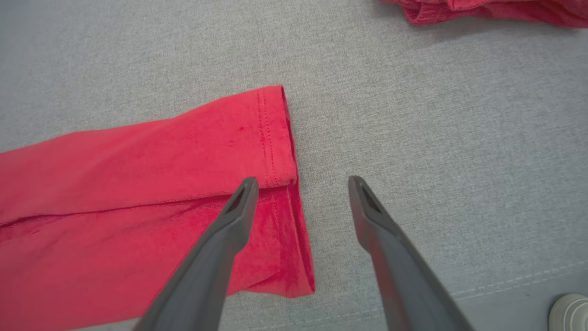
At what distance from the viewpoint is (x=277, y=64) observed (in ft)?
0.608

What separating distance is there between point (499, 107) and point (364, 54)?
0.337ft

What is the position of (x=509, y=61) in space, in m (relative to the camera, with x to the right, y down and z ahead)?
(0.163, -0.076, 0.162)

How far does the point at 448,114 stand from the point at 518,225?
8.4 cm

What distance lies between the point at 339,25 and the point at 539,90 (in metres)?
0.156

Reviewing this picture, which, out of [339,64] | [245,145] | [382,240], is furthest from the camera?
[339,64]

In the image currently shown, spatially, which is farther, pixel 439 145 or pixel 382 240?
pixel 439 145

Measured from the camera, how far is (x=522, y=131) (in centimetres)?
14.8

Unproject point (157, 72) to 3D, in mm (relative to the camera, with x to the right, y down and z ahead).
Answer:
(-120, -81, 199)

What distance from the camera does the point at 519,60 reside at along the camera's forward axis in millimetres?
161

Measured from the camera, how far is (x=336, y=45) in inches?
7.23

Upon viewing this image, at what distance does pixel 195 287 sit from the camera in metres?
0.061

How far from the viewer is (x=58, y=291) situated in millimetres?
158

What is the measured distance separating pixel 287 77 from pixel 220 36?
3.13 inches

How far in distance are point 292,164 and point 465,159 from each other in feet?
0.386

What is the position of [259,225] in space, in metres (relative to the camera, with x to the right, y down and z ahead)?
(-0.022, 0.041, 0.151)

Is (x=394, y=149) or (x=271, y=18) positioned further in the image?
(x=271, y=18)

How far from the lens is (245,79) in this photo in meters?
0.185

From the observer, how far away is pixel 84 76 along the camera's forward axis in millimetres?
213

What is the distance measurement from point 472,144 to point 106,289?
0.903 feet

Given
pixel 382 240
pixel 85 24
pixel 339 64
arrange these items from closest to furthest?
pixel 382 240 < pixel 339 64 < pixel 85 24

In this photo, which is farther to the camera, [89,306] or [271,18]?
[271,18]

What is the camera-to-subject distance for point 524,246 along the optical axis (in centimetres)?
13.6
